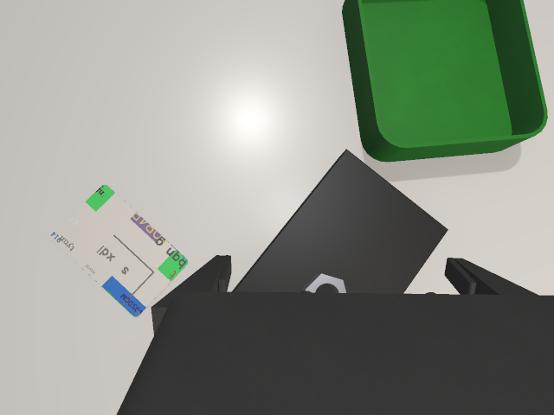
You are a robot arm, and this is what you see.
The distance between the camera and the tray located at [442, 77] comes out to 32.7 centimeters.
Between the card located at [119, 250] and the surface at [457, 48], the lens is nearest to the card located at [119, 250].
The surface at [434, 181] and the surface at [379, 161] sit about 4.7 centimeters from each other.
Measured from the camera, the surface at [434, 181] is 31.5 centimeters away.
